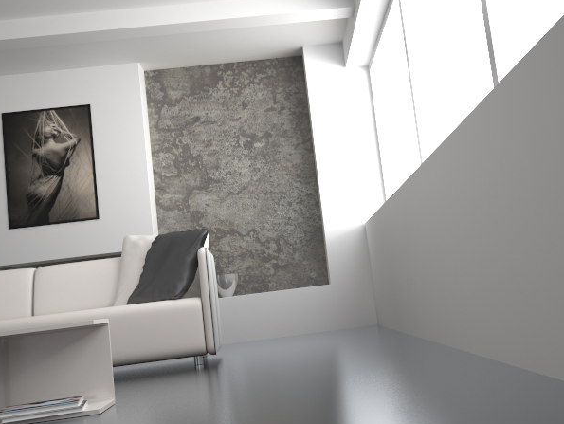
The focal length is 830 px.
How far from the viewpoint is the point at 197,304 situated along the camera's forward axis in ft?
15.7

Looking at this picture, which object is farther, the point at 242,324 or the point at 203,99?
the point at 203,99

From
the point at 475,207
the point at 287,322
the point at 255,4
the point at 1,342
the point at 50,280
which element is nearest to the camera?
the point at 475,207

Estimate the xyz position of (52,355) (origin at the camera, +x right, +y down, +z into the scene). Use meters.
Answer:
(-0.85, 0.53, 3.22)

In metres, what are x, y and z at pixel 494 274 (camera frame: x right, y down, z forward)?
(0.72, 0.21, 2.81)

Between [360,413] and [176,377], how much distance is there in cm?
217

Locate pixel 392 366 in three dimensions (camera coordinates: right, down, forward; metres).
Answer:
(0.43, 0.59, 3.22)

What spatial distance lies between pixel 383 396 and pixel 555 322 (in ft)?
1.73

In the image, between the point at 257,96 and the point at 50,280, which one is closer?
the point at 50,280

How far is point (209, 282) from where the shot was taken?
4842 mm

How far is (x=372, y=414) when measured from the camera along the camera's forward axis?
81.7 inches

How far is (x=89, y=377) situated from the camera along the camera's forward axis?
3212mm

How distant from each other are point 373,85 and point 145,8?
219 cm

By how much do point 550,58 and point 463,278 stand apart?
4.94ft

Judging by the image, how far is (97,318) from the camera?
188 inches

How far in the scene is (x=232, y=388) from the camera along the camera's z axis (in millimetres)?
3205

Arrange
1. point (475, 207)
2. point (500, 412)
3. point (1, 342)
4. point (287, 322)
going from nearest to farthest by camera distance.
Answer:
1. point (500, 412)
2. point (475, 207)
3. point (1, 342)
4. point (287, 322)

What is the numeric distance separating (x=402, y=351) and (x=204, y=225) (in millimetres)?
3856

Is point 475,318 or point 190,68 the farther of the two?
point 190,68

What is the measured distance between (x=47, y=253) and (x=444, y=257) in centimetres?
443

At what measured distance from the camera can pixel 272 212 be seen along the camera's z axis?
7.51 meters

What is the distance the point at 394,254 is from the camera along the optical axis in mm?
5420

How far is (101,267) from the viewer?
5.43m
